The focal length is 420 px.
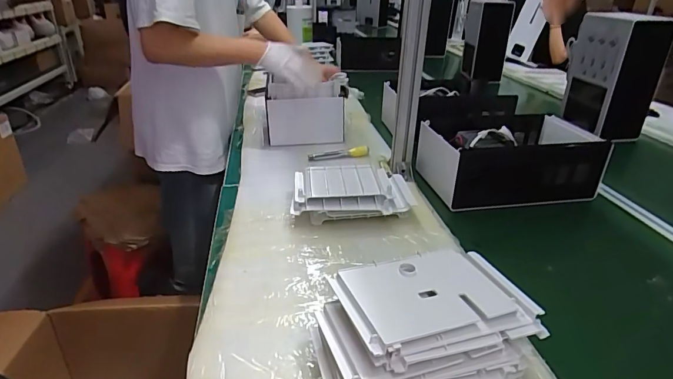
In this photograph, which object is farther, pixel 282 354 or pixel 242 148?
pixel 242 148

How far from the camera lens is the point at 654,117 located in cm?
144.4

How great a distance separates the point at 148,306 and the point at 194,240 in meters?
0.24

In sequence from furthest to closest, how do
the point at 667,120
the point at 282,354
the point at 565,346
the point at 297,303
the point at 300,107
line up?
the point at 667,120 → the point at 300,107 → the point at 565,346 → the point at 297,303 → the point at 282,354

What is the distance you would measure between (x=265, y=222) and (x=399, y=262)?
1.210ft

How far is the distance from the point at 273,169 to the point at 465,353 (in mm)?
693

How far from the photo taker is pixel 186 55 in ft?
3.11

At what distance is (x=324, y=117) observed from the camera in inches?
45.54

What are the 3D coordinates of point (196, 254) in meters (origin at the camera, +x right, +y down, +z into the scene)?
(-0.414, 0.192, 1.240)

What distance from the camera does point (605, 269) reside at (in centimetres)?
75.0

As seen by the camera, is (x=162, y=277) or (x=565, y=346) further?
(x=162, y=277)

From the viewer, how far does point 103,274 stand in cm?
137.6

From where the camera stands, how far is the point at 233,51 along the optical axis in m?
0.98

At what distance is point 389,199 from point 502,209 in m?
0.27

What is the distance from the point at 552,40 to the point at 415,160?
1.80 metres

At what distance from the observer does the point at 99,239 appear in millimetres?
1288

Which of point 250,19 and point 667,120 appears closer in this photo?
point 250,19

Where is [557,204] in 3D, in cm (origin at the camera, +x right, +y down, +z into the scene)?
(47.8, 3.2, 91.0)

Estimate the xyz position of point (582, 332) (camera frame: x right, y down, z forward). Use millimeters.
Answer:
(450, 262, 769)

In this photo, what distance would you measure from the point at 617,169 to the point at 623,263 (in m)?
0.70

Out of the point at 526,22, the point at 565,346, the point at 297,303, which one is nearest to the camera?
the point at 297,303

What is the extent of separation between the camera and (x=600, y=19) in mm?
1201

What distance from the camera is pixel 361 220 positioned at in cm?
79.1
